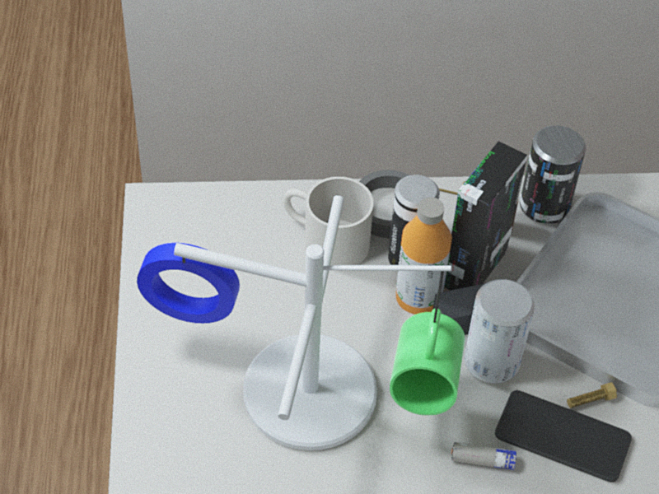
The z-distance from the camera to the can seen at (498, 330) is 147 centimeters.
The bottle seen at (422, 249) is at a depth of 152 centimeters.
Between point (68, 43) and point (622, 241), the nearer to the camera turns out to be point (622, 241).
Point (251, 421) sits 151 centimeters from the camera.
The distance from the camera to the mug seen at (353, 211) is 167 centimeters.
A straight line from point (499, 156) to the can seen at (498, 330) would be 21 centimeters long.
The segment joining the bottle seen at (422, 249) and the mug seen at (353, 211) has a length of 18 centimeters.
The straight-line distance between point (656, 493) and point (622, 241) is 36 centimeters.
